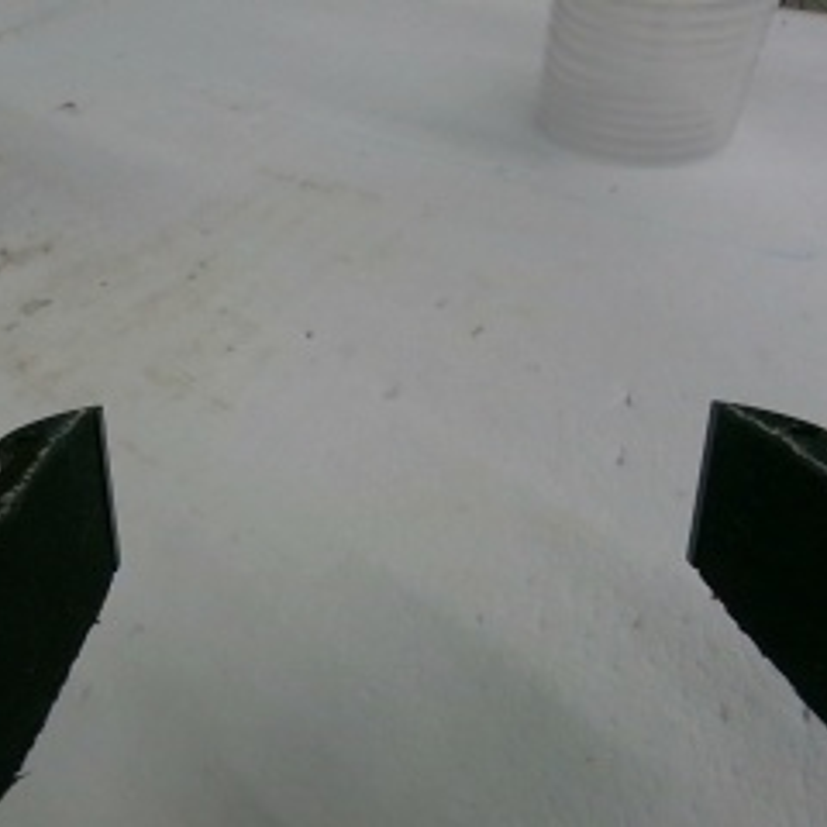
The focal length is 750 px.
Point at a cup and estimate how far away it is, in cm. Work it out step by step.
Position in the image: (649, 60)
Endpoints: (542, 82), (746, 82)
Size in the image = 746 - 542 = 204 px
Physical size ≈ 6.3 cm
Depth = focal length * physical size / size in the image = 750 * 6.3 / 204 = 23.2 cm
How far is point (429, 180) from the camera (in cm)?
25.1
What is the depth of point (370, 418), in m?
0.177
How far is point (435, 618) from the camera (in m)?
0.140
